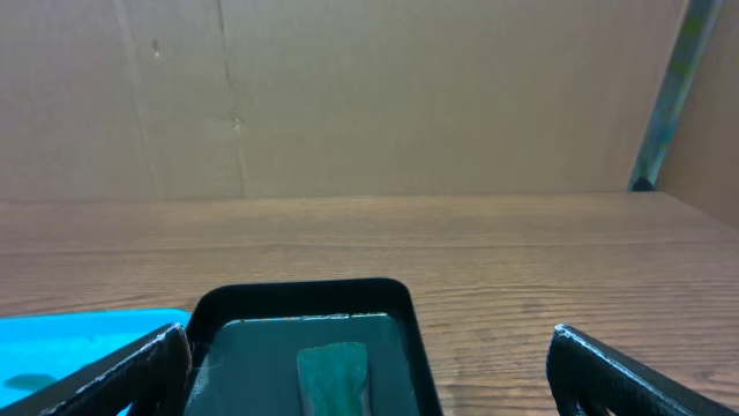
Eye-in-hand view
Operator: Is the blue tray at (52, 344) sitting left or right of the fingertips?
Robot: left
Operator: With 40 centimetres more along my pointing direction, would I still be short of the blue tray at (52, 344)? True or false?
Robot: false
